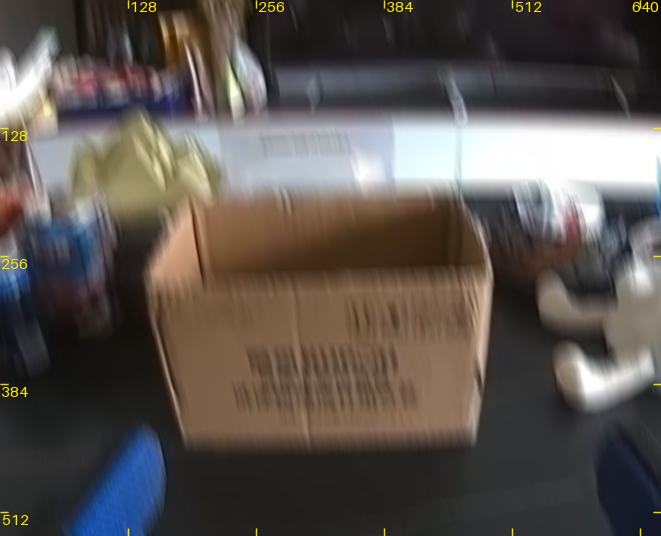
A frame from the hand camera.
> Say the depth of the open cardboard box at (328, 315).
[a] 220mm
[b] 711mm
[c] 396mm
c
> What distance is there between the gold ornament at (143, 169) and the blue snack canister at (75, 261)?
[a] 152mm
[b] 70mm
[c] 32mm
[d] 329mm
a
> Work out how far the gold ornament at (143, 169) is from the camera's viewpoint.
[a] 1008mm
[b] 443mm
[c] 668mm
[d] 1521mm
c
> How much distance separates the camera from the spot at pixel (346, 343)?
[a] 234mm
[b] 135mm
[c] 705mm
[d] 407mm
d
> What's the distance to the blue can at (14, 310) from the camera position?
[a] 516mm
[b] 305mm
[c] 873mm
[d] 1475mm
a
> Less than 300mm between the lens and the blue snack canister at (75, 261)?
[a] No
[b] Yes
a
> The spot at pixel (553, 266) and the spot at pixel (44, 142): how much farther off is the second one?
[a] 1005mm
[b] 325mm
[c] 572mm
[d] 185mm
a
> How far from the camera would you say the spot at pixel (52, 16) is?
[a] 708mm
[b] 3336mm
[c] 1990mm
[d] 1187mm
b
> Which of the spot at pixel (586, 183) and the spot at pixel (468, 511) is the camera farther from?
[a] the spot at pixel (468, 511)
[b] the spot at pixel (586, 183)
b
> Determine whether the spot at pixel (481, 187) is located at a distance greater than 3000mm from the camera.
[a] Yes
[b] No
b
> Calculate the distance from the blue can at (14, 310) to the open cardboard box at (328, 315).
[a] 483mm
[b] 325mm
b
